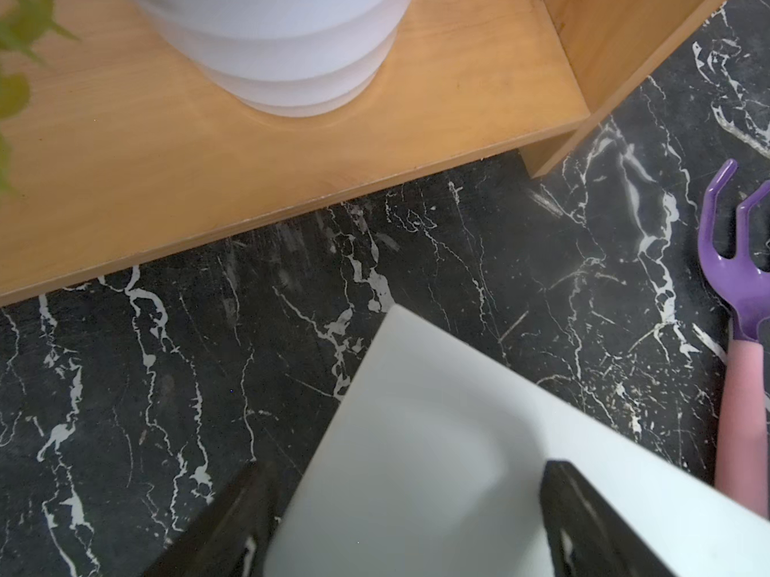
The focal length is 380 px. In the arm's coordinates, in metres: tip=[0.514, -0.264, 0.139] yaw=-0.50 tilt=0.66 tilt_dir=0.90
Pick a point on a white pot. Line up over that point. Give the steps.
White pot: at (333, 0)
Spot straight below the gripper: (412, 483)
Gap right in the image ≈ -0.022 m
Gap up in the image ≈ 0.122 m
Image right, in the arm's axes = (cos(yaw), sin(yaw)) = (cos(-0.50), sin(-0.50)) = (0.878, -0.479)
Image up, in the arm's axes = (-sin(yaw), cos(yaw)) = (0.479, 0.878)
Move = gap right × image right + gap up × image up = -0.022 × (0.878, -0.479) + 0.122 × (0.479, 0.878) = (0.039, 0.118) m
New position = tip + move = (0.514, -0.264) + (0.039, 0.118) = (0.553, -0.146) m
Distance to move = √(0.039² + 0.118²) = 0.124 m
Lined up to begin with (within 0.02 m)? 0.124 ≥ 0.02, so no
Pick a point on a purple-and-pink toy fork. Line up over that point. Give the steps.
Purple-and-pink toy fork: at (753, 291)
Spot straight below the gripper: (412, 483)
Gap right in the image ≈ 0.243 m
Gap up in the image ≈ 0.061 m
Image right, in the arm's axes = (cos(yaw), sin(yaw)) = (cos(-0.50), sin(-0.50)) = (0.878, -0.479)
Image up, in the arm's axes = (-sin(yaw), cos(yaw)) = (0.479, 0.878)
Move = gap right × image right + gap up × image up = 0.243 × (0.878, -0.479) + 0.061 × (0.479, 0.878) = (0.243, -0.063) m
New position = tip + move = (0.514, -0.264) + (0.243, -0.063) = (0.757, -0.327) m
Distance to move = √(0.243² + (-0.063)²) = 0.251 m
Lined up to begin with (within 0.02 m)? 0.251 ≥ 0.02, so no
